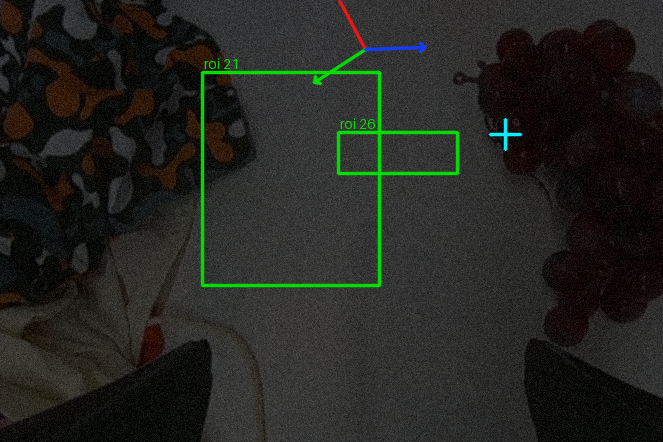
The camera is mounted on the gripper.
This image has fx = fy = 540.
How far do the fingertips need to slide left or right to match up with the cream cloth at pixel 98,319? 210 millimetres left, more or less.
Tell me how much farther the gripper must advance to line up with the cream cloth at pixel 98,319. About 167 millimetres along the axis.
